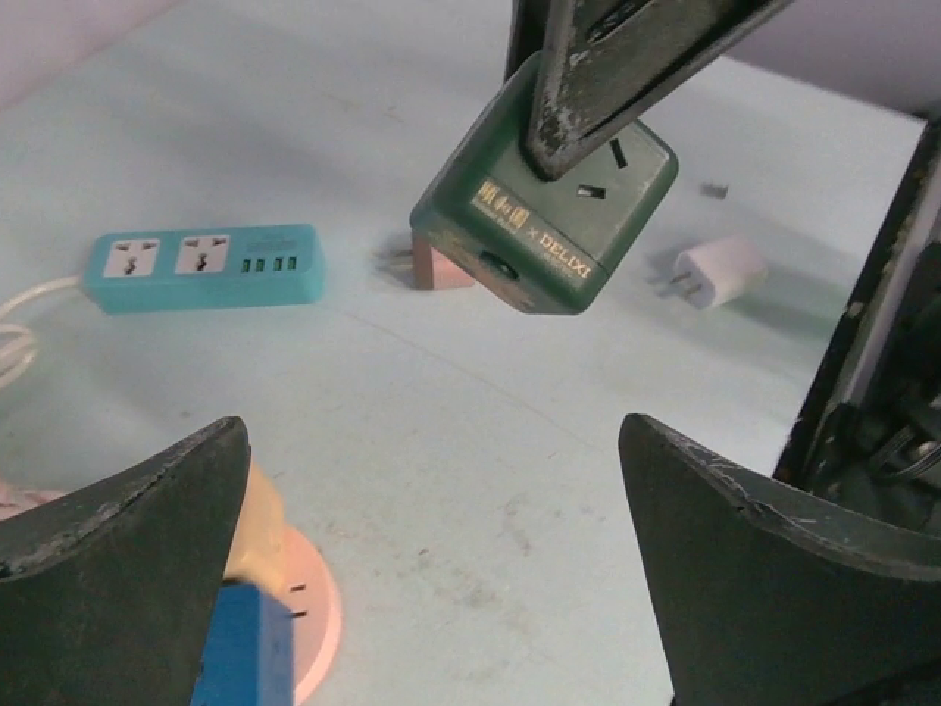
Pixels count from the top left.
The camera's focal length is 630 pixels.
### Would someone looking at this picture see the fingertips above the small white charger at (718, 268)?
No.

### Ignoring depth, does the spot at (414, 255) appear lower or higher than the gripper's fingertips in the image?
In the image, the spot at (414, 255) appears higher than the gripper's fingertips.

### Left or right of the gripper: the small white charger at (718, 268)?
The small white charger at (718, 268)? right.

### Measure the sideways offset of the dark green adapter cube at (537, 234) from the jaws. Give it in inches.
Around 1.1 in right.

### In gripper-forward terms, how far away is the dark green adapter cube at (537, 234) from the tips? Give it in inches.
Around 2.2 in forward.

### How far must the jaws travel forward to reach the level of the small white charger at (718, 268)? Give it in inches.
Around 9.2 in to go.

